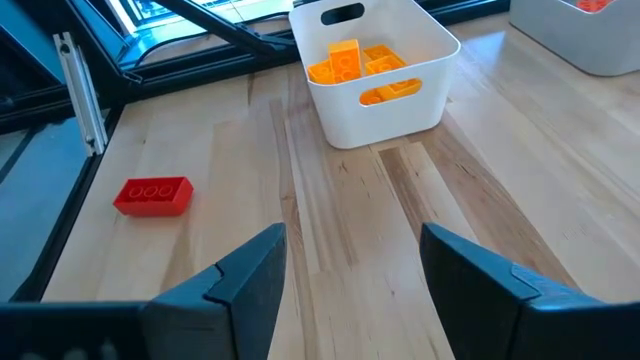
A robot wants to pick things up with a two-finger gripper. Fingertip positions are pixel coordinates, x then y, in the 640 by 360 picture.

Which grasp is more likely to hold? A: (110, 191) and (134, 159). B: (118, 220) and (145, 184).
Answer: B

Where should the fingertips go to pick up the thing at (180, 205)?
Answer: [[139, 232], [167, 174]]

